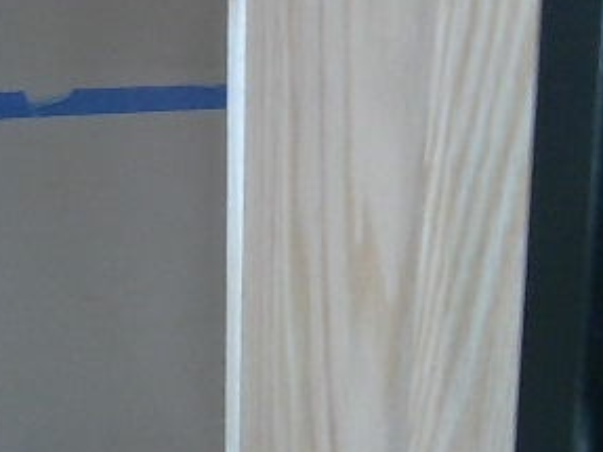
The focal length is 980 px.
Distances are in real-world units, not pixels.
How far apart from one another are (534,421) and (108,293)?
25.2cm

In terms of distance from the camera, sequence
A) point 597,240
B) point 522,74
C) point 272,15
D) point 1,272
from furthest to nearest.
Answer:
point 1,272 → point 272,15 → point 522,74 → point 597,240

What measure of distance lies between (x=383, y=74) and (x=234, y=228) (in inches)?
5.12

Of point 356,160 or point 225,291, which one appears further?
point 225,291

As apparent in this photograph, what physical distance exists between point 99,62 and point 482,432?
0.19m

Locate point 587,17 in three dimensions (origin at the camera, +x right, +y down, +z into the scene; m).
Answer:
(0.036, -0.026, 0.126)

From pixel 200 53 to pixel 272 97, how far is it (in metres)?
0.04

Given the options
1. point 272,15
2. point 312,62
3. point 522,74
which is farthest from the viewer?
point 272,15

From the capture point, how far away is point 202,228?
0.38 metres

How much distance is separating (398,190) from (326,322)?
65 mm

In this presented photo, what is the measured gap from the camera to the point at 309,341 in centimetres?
32.6

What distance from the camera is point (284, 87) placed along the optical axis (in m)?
0.32

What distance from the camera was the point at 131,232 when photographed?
37.0 cm

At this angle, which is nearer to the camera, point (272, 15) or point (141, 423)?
point (272, 15)

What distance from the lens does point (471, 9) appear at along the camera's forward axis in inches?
8.90

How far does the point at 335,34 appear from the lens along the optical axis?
0.944ft

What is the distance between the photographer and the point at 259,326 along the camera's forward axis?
0.36 meters

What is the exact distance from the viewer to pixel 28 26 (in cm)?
33.1

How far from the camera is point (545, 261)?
0.454 feet

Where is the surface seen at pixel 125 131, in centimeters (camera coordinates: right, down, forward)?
(-6.5, -3.5, 35.7)

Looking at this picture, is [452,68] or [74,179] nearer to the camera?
[452,68]

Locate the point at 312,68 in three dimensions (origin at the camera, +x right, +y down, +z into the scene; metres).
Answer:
(0.003, -0.049, 0.304)

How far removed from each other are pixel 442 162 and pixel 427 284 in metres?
0.03
